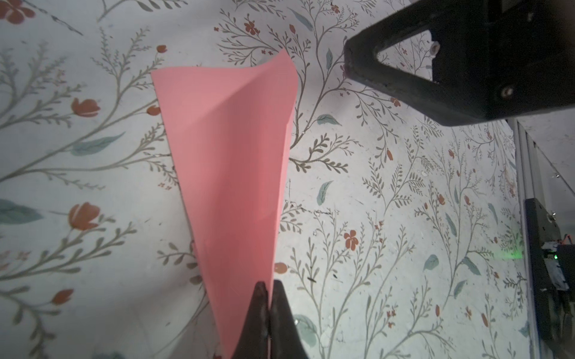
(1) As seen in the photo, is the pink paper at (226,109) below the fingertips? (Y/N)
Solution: N.
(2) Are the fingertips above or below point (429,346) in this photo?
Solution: In the photo, the fingertips are above point (429,346).
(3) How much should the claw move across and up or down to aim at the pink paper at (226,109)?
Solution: That's 2.9 centimetres to the left and 6.5 centimetres up.
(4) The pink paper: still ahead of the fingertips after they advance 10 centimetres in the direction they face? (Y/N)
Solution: N.
